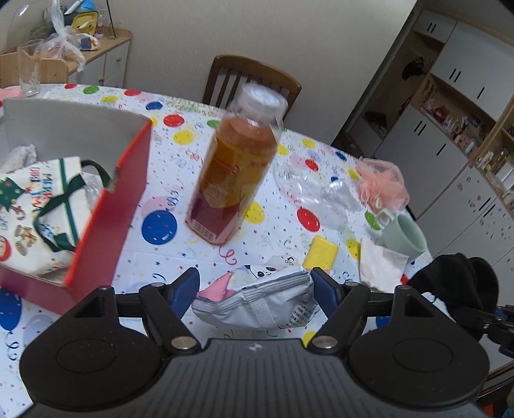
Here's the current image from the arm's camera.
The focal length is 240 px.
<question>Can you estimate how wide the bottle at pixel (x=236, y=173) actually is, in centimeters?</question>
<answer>6.0</answer>
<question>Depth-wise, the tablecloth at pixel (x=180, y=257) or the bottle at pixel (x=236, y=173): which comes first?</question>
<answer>bottle</answer>
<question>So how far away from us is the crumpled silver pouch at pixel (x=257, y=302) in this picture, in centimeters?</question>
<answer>12.1</answer>
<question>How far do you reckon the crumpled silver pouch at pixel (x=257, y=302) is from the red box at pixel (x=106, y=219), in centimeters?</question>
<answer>13.7</answer>
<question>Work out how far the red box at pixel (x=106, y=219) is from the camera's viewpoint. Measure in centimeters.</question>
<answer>16.9</answer>
